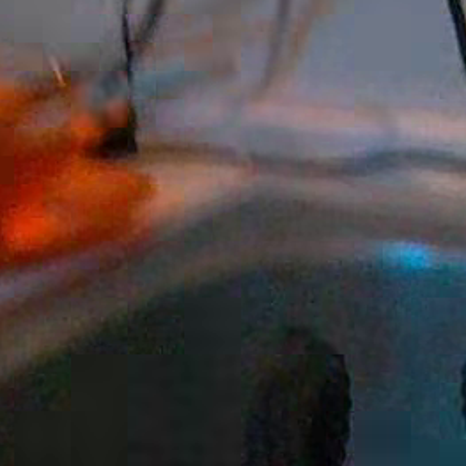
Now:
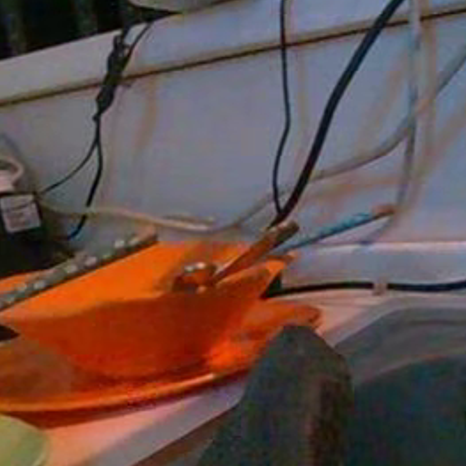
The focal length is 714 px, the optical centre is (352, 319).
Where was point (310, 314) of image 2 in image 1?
[149, 188]
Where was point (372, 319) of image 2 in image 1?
[222, 199]
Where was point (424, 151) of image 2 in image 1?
out of view
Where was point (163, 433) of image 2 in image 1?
out of view
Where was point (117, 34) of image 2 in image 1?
out of view
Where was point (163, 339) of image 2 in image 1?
out of view
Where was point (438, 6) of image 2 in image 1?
out of view
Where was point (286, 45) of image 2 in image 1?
out of view
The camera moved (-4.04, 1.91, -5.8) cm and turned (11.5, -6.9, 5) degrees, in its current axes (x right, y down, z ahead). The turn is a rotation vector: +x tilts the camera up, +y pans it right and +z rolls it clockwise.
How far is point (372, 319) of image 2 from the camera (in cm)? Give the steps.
Match in image 1: (222, 199)
Lens distortion: small
Without the rotation = (222, 199) rotated by (-11.5, 6.9, -5) degrees = (307, 352)
Shift in x = 307 - 372 = -65 px
Pixels from centre = 307 - 352 = -45 px
Depth = (focal length * move right - pixels from centre * move ahead) / shift = (714 * (-4.04) - (-45) * (-5.8)) / (-65) = (-2884.56 - 261) / (-65) = -3145.56 / (-65) = 48.4 cm
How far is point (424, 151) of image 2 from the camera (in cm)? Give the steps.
Match in image 1: out of view, so can't triangulate
Estimated depth: about 51.7 cm
